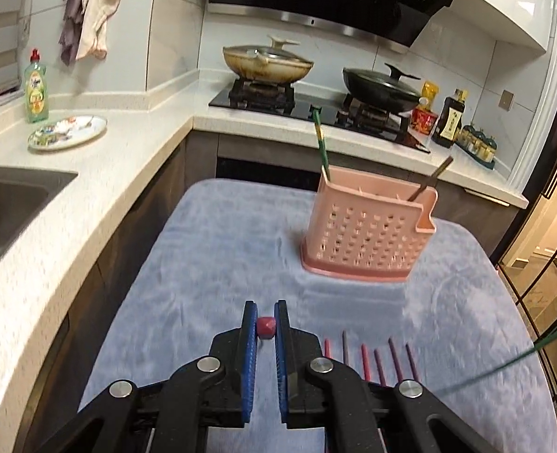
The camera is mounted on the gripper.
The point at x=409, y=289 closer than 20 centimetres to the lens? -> No.
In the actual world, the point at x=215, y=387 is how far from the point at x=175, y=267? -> I'd say 337 millimetres.
